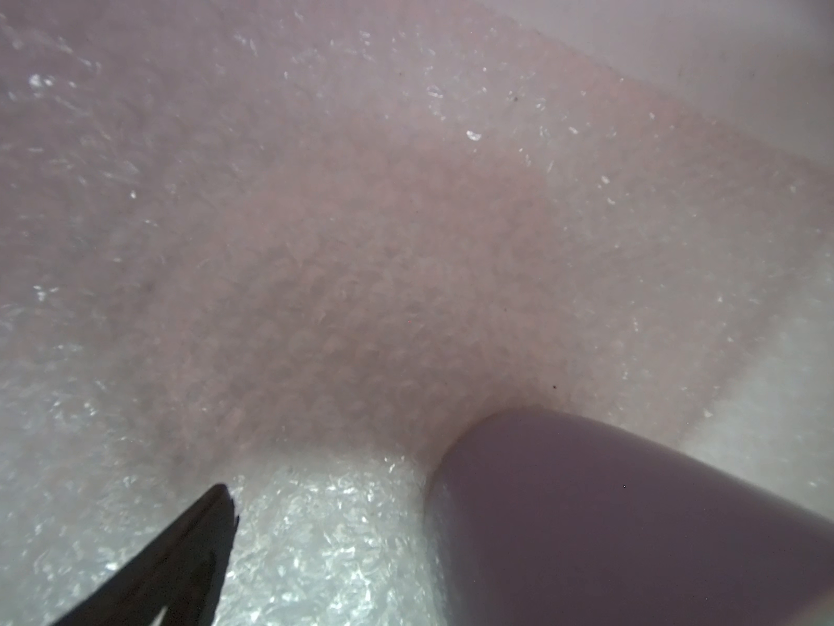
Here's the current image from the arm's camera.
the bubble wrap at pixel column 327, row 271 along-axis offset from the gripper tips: 4.2 centimeters.
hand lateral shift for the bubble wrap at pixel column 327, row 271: 2.1 centimeters to the left.
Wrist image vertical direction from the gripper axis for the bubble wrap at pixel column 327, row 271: Up.
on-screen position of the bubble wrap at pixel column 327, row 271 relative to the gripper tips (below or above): Above.
